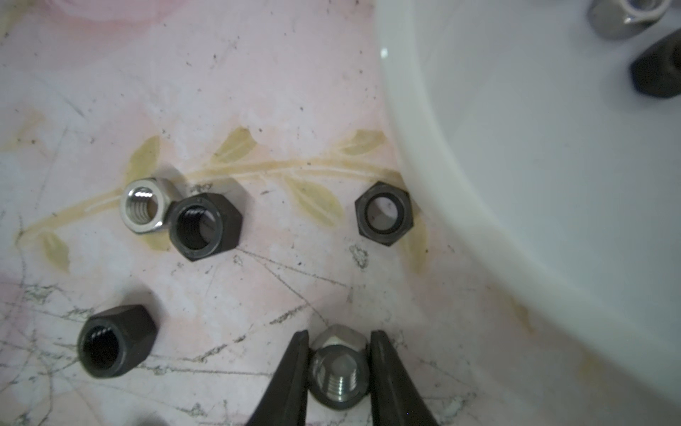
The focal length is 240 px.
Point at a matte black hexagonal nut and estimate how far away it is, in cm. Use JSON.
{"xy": [386, 234], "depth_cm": 8.8}
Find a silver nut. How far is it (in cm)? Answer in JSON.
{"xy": [150, 196], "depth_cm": 10.3}
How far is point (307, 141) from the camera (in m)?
0.10
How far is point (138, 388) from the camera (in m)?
0.11
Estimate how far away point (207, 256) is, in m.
0.09
